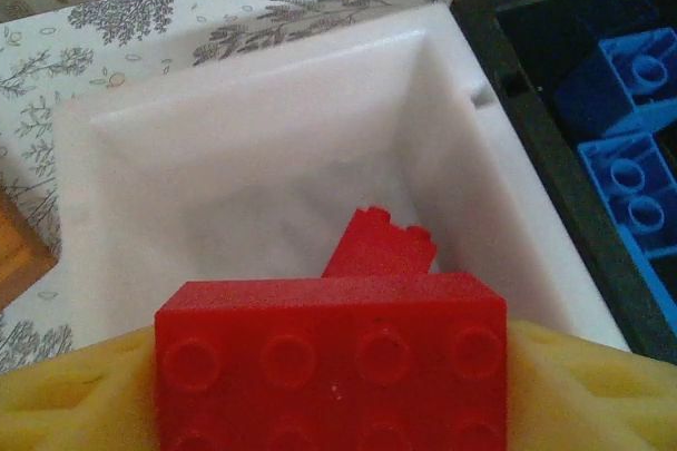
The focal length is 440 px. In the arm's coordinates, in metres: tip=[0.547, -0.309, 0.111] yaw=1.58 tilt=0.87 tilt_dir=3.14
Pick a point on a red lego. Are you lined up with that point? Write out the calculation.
Red lego: pixel (376, 247)
Going straight down, the gripper lands at: (332, 343)
Gap right in the picture ≈ 0.016 m
Gap up in the picture ≈ 0.034 m
Picture right, in the arm's axes = (cos(yaw), sin(yaw)) = (cos(1.58), sin(1.58)) = (-0.009, 1.000)
Picture up, in the arm's axes = (-sin(yaw), cos(yaw)) = (-1.000, -0.009)
Move = gap right * picture right + gap up * picture up = 0.016 * (-0.009, 1.000) + 0.034 * (-1.000, -0.009) = (-0.034, 0.016) m
New position = tip + move = (0.547, -0.309) + (-0.034, 0.016) = (0.513, -0.293) m
Distance to move = sqrt((-0.034)^2 + 0.016^2) = 0.038 m
Lined up (within 0.02 m)? 0.038 >= 0.02, so no
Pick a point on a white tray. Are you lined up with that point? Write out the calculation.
White tray: pixel (233, 167)
Going straight down, the gripper lands at: (332, 343)
Gap right in the picture ≈ -0.036 m
Gap up in the picture ≈ 0.067 m
Picture right, in the arm's axes = (cos(yaw), sin(yaw)) = (cos(1.58), sin(1.58)) = (-0.009, 1.000)
Picture up, in the arm's axes = (-sin(yaw), cos(yaw)) = (-1.000, -0.009)
Move = gap right * picture right + gap up * picture up = -0.036 * (-0.009, 1.000) + 0.067 * (-1.000, -0.009) = (-0.067, -0.037) m
New position = tip + move = (0.547, -0.309) + (-0.067, -0.037) = (0.480, -0.346) m
Distance to move = sqrt((-0.067)^2 + (-0.037)^2) = 0.077 m
Lined up (within 0.02 m)? 0.077 >= 0.02, so no
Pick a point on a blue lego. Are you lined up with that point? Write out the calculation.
Blue lego: pixel (621, 91)
Going straight down, the gripper lands at: (332, 343)
Gap right in the picture ≈ 0.110 m
Gap up in the picture ≈ 0.088 m
Picture right, in the arm's axes = (cos(yaw), sin(yaw)) = (cos(1.58), sin(1.58)) = (-0.009, 1.000)
Picture up, in the arm's axes = (-sin(yaw), cos(yaw)) = (-1.000, -0.009)
Move = gap right * picture right + gap up * picture up = 0.110 * (-0.009, 1.000) + 0.088 * (-1.000, -0.009) = (-0.089, 0.109) m
New position = tip + move = (0.547, -0.309) + (-0.089, 0.109) = (0.458, -0.200) m
Distance to move = sqrt((-0.089)^2 + 0.109^2) = 0.141 m
Lined up (within 0.02 m)? 0.141 >= 0.02, so no
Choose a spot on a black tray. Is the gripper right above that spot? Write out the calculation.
Black tray: pixel (532, 30)
Going straight down, the gripper lands at: (332, 343)
Gap right in the picture ≈ 0.069 m
Gap up in the picture ≈ 0.097 m
Picture right, in the arm's axes = (cos(yaw), sin(yaw)) = (cos(1.58), sin(1.58)) = (-0.009, 1.000)
Picture up, in the arm's axes = (-sin(yaw), cos(yaw)) = (-1.000, -0.009)
Move = gap right * picture right + gap up * picture up = 0.069 * (-0.009, 1.000) + 0.097 * (-1.000, -0.009) = (-0.098, 0.068) m
New position = tip + move = (0.547, -0.309) + (-0.098, 0.068) = (0.449, -0.241) m
Distance to move = sqrt((-0.098)^2 + 0.068^2) = 0.119 m
Lined up (within 0.02 m)? 0.119 >= 0.02, so no
